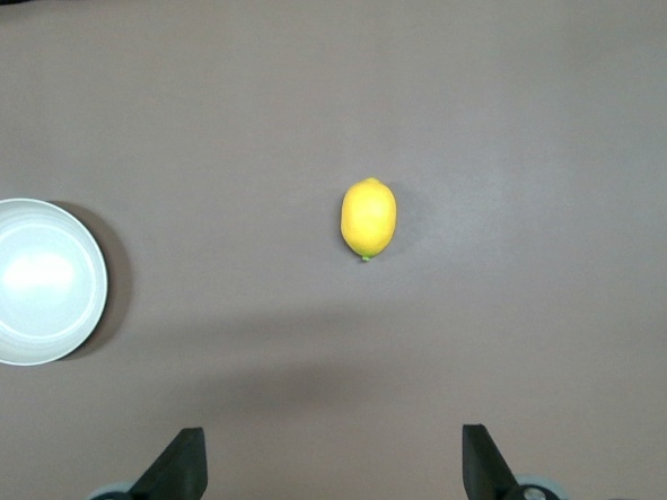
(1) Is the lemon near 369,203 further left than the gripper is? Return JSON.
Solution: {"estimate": false}
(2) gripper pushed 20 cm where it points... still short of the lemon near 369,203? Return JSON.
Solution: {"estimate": true}
